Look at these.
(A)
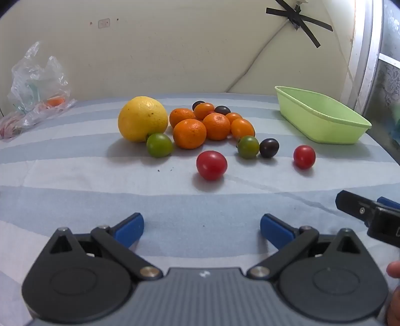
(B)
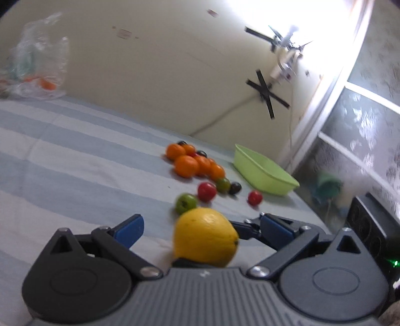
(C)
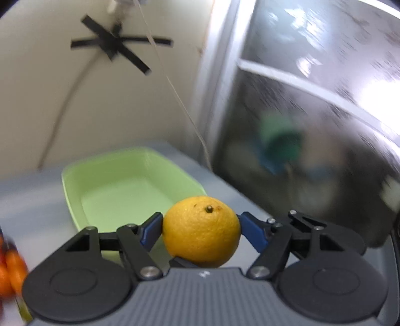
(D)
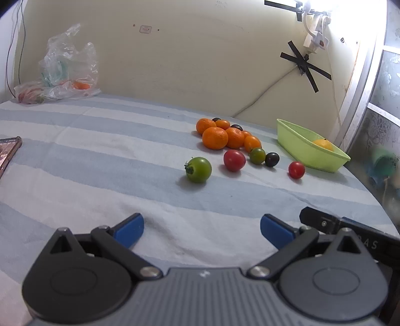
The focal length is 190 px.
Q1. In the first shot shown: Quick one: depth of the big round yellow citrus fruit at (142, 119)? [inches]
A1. Around 8.1 in.

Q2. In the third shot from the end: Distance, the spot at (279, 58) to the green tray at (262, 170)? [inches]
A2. I'd say 17.6 in.

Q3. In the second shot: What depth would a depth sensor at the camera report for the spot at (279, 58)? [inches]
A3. Depth: 21.1 in.

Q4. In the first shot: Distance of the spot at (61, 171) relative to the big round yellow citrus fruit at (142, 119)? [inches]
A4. Just about 5.1 in.

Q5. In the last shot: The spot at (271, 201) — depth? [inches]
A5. The spot at (271, 201) sits about 8.7 in away.

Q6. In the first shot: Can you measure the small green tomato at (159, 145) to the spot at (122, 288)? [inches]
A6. About 6.8 in apart.

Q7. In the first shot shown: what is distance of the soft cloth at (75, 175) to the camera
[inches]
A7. It's 7.4 in away.

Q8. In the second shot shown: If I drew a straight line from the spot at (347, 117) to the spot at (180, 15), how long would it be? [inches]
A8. The distance is about 28.0 in.

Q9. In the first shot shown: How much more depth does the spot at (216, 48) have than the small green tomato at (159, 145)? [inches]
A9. About 7.6 in.

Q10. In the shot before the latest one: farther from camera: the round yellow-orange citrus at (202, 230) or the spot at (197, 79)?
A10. The spot at (197, 79).

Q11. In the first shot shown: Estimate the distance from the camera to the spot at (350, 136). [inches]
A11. Looks like 9.9 in.

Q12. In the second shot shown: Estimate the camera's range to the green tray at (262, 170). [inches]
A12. Estimated at 15.9 in.

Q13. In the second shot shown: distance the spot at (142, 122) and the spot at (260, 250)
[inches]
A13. 17.1 in

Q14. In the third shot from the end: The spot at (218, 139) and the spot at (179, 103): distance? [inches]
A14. roughly 7.6 in

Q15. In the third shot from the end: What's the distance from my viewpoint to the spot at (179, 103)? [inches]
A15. Its depth is about 21.2 in.

